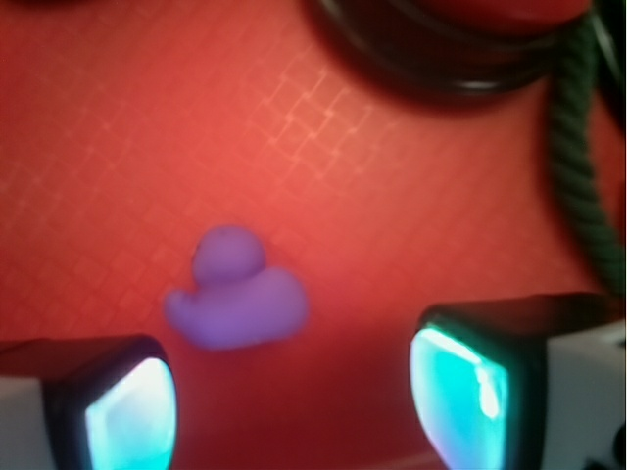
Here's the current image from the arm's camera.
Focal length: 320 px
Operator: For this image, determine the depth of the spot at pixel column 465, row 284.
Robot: Close to 94mm.
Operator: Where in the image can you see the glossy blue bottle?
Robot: No glossy blue bottle in view, so I can't say.
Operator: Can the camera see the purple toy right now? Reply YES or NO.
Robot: YES
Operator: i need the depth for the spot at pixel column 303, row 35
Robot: Estimated at 90mm.
